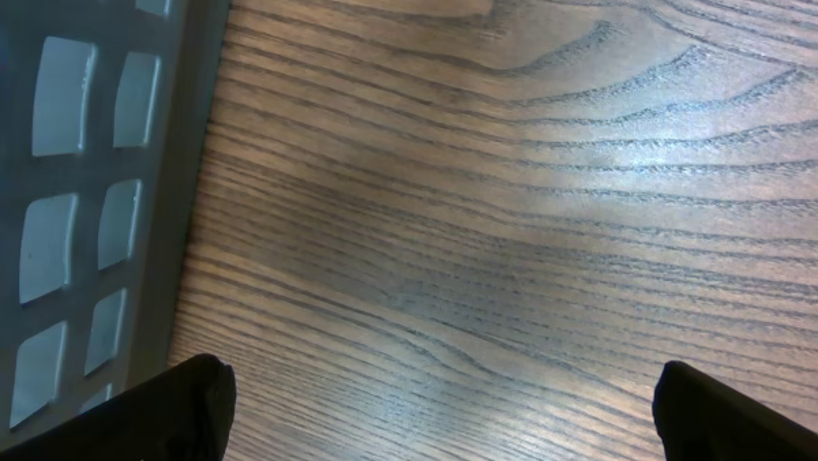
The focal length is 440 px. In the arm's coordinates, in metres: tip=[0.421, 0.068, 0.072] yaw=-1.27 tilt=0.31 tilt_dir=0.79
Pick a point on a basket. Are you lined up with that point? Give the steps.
Basket: at (81, 182)
Spot straight below the gripper: (466, 277)
Gap right in the image: about -0.089 m
Gap up in the image: about 0.041 m
Image right, in the arm's axes = (cos(yaw), sin(yaw)) = (cos(-1.27), sin(-1.27)) = (0.296, -0.955)
Image up, in the arm's axes = (-sin(yaw), cos(yaw)) = (0.955, 0.296)
Move = gap right * image right + gap up * image up = -0.089 * (0.296, -0.955) + 0.041 * (0.955, 0.296) = (0.013, 0.097) m
Target = tip + move = (0.421, 0.068) + (0.013, 0.097) = (0.434, 0.165) m
Length of the move = sqrt(0.013^2 + 0.097^2) = 0.098 m
Lined up (within 0.02 m)? 0.098 >= 0.02, so no
